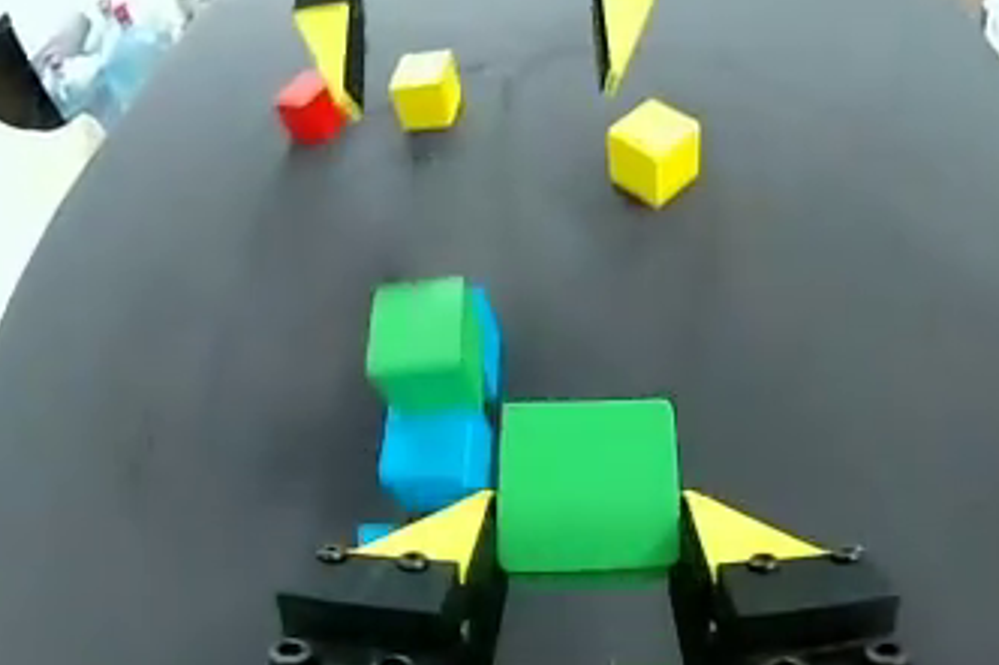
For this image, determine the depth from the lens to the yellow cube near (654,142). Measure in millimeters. It's 278 millimeters away.
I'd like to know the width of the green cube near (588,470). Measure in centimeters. I'd estimate 3.1 centimeters.
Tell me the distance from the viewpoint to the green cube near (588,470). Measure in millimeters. Maybe 106 millimeters.
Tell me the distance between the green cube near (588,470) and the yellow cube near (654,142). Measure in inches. It comes to 7.7 inches.
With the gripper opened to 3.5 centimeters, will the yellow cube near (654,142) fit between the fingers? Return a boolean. False
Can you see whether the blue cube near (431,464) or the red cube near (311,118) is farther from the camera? The red cube sits farther back.
